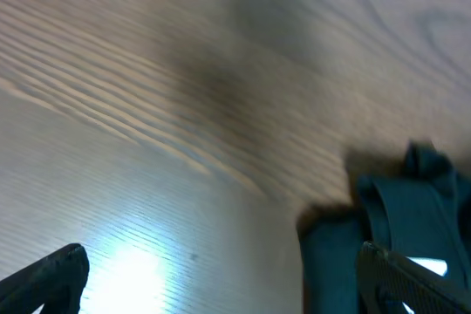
the garment at (426,216) left-right relation to gripper:
right
forward gap from the fingertips along the gripper's pointing direction to the garment at (426,216) (centimetres):
12.1
